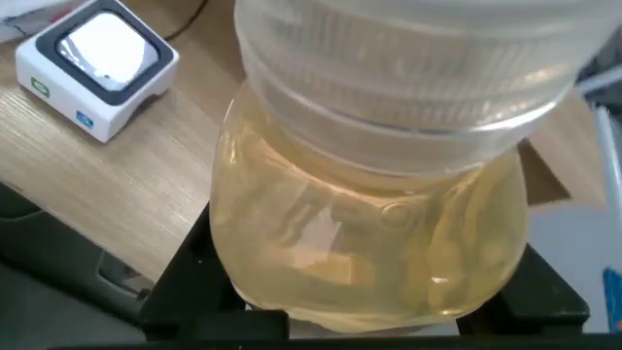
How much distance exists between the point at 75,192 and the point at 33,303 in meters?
0.639

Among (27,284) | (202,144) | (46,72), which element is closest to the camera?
(46,72)

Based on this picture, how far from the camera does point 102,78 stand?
302 mm

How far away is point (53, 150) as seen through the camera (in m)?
0.314

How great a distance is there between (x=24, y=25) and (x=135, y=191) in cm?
18.6

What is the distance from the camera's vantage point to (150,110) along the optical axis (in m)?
0.380

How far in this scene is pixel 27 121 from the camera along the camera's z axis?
1.011 ft

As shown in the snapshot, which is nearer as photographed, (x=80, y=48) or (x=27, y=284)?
(x=80, y=48)

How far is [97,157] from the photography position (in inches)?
13.19

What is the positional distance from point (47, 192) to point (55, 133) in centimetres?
6.0

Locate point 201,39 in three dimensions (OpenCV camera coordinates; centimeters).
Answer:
(-15.2, -19.0, 44.4)

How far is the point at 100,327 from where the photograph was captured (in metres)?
0.773

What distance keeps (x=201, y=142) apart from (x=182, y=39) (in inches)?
5.77

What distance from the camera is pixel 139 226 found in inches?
13.55

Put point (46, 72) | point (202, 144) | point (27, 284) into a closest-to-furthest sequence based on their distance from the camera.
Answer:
point (46, 72) → point (202, 144) → point (27, 284)

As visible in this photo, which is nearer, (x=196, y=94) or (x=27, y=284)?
(x=196, y=94)

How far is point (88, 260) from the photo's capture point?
80.0 centimetres

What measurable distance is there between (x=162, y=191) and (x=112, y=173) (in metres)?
0.054

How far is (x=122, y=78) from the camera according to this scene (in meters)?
0.312

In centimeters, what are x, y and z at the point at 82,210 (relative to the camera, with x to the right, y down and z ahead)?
(-22.8, 3.6, 31.5)

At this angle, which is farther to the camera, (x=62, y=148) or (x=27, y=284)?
(x=27, y=284)

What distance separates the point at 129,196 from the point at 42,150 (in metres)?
0.089

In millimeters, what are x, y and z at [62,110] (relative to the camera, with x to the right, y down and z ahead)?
(-248, -64, 315)
